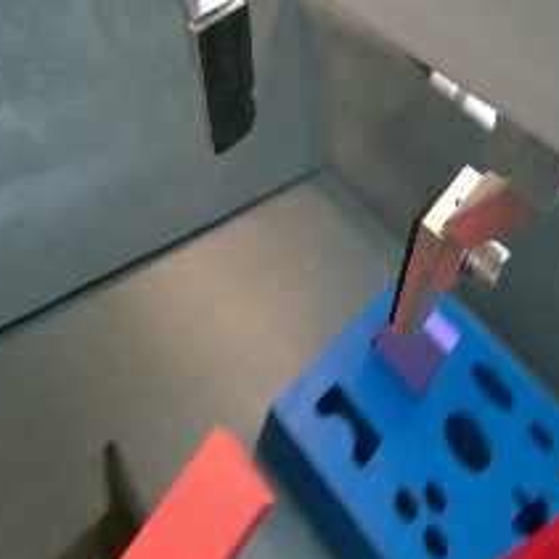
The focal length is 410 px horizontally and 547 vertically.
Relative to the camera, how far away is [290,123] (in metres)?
0.561

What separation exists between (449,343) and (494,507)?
101 millimetres

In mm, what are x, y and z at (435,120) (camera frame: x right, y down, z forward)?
(190, -145, 499)

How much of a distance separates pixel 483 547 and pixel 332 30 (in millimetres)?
487

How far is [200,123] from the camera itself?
0.468m

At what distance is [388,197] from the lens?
0.554 metres

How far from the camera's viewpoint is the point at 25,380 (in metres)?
0.324

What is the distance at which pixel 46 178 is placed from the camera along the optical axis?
0.363m

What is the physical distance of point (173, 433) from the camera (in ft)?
1.091

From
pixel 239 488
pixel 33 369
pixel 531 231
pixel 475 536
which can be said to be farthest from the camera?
pixel 531 231

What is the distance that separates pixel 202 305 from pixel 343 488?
0.640ft

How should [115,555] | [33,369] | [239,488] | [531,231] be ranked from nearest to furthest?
[239,488] → [115,555] → [33,369] → [531,231]

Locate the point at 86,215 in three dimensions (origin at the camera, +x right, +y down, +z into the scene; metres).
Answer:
(-0.177, -0.044, 0.383)

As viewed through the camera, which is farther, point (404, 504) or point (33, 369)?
point (33, 369)

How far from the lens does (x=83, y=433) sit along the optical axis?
0.314m

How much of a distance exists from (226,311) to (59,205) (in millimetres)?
165

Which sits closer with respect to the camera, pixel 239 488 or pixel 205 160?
pixel 239 488

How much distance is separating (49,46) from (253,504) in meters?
0.347

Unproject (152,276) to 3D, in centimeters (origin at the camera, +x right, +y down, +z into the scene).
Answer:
(-12.6, -0.2, 41.3)

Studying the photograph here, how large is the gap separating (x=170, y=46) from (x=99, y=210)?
0.526 feet

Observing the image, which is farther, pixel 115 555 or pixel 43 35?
pixel 43 35

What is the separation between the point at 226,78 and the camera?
0.151 meters

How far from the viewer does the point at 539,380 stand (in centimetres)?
47.1
